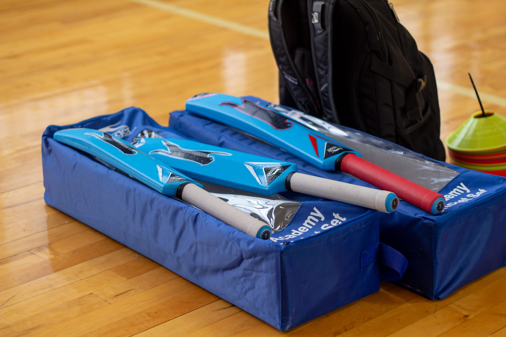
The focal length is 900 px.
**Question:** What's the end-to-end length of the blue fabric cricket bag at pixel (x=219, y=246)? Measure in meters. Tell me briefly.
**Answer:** My estimate is 0.81 meters.

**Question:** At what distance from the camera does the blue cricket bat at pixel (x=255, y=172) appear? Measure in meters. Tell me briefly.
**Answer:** Estimated at 2.23 meters.

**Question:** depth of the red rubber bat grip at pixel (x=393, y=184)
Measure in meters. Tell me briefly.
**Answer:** The red rubber bat grip at pixel (x=393, y=184) sits about 2.14 meters away.

